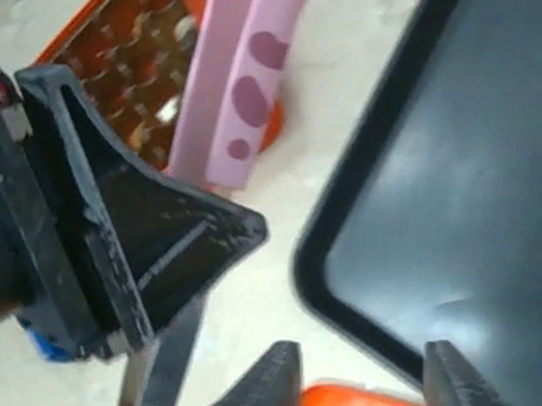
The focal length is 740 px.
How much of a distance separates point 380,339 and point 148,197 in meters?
0.266

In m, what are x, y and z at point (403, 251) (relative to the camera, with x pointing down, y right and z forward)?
(0.033, 0.092, 0.500)

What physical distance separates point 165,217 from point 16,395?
521 mm

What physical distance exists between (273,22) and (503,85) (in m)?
0.239

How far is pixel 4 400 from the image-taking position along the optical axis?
0.736m

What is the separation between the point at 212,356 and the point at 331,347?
11.2cm

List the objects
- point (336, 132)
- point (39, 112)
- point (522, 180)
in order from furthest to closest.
point (336, 132) > point (522, 180) > point (39, 112)

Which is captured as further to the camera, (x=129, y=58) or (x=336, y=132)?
(x=129, y=58)

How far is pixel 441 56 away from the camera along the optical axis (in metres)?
0.510

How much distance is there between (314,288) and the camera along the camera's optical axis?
523 millimetres

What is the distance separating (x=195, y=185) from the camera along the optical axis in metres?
0.287

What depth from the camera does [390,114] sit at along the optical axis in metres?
0.516

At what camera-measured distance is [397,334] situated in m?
0.492

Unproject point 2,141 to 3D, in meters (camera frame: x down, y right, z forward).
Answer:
(-0.017, -0.076, 0.226)

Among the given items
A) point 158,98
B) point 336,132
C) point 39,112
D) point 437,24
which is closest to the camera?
point 39,112

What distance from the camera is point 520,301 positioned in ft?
1.460

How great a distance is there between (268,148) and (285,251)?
0.278 ft

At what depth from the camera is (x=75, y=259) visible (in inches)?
9.91

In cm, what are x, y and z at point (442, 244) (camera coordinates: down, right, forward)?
(2.8, 11.6, 48.4)

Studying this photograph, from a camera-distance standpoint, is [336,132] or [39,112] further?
[336,132]

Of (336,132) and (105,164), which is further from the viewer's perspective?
(336,132)

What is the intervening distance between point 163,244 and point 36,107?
69 millimetres

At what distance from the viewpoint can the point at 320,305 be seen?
514 millimetres
